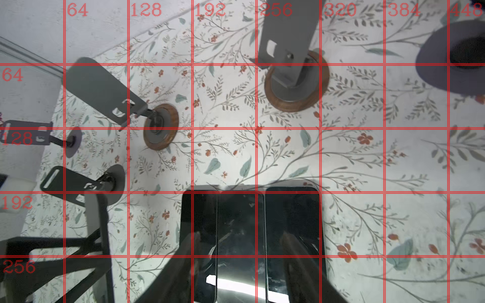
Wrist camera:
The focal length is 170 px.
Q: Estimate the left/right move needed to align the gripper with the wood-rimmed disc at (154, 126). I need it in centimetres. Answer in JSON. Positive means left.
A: {"left_cm": 17.0}
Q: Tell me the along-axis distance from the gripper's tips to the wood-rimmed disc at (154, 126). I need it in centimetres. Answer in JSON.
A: {"result_cm": 26.3}
